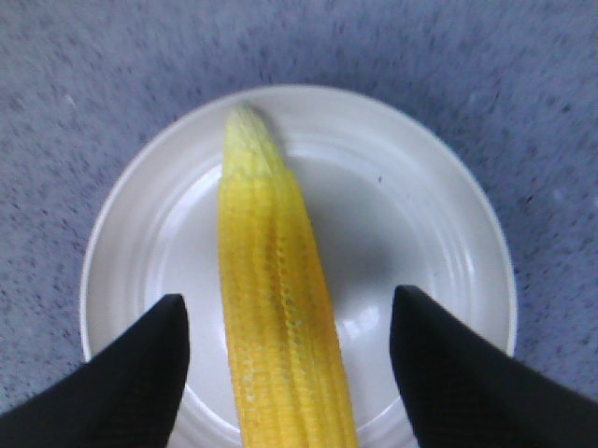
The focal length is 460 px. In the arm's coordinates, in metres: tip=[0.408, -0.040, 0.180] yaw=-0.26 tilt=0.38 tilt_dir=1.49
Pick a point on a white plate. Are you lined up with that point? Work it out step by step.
White plate: at (402, 215)
Where the gripper would land: (297, 275)
Gap right in the picture ≈ 0.049 m
Gap up in the picture ≈ 0.025 m
Picture right, in the arm's axes = (cos(yaw), sin(yaw)) = (cos(-0.26), sin(-0.26)) = (0.966, -0.257)
Picture up, in the arm's axes = (-sin(yaw), cos(yaw)) = (0.257, 0.966)
Move = gap right × picture right + gap up × picture up = 0.049 × (0.966, -0.257) + 0.025 × (0.257, 0.966) = (0.054, 0.012) m
Goal = tip + move = (0.408, -0.040) + (0.054, 0.012) = (0.462, -0.028) m
Distance to move = √(0.054² + 0.012²) = 0.055 m
Lined up (within 0.02 m)? 0.055 ≥ 0.02, so no
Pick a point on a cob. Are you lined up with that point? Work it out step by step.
Cob: at (290, 378)
Where the gripper would land: (297, 275)
Gap right in the picture ≈ -0.003 m
Gap up in the picture ≈ -0.040 m
Picture right, in the arm's axes = (cos(yaw), sin(yaw)) = (cos(-0.26), sin(-0.26)) = (0.966, -0.257)
Picture up, in the arm's axes = (-sin(yaw), cos(yaw)) = (0.257, 0.966)
Move = gap right × picture right + gap up × picture up = -0.003 × (0.966, -0.257) + (-0.040) × (0.257, 0.966) = (-0.013, -0.038) m
Goal = tip + move = (0.408, -0.040) + (-0.013, -0.038) = (0.395, -0.078) m
Distance to move = √((-0.013)² + (-0.038)²) = 0.040 m
Lined up (within 0.02 m)? 0.040 ≥ 0.02, so no
